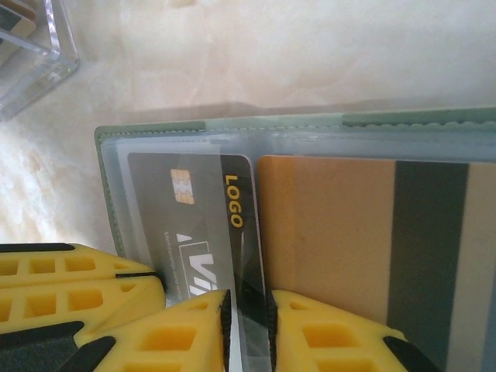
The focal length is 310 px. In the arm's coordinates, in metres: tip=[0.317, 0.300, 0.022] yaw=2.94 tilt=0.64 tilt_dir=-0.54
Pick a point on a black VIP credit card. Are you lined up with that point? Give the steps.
Black VIP credit card: at (195, 198)
Where the gripper would land if lowered vertically: (250, 304)
Error right in the image ≈ -0.018 m
Error up in the image ≈ 0.032 m
Image right, in the arm's axes = (cos(yaw), sin(yaw)) = (cos(2.94), sin(2.94)) = (-0.980, 0.200)
Image up, in the arm's axes = (-sin(yaw), cos(yaw)) = (-0.200, -0.980)
Move = error right × image right + error up × image up = -0.018 × (-0.980, 0.200) + 0.032 × (-0.200, -0.980) = (0.011, -0.035) m
Goal = tip + move = (0.317, 0.300) + (0.011, -0.035) = (0.328, 0.265) m
Distance to move = √(0.011² + (-0.035)²) = 0.037 m
Lined up (within 0.02 m)? 0.037 ≥ 0.02, so no
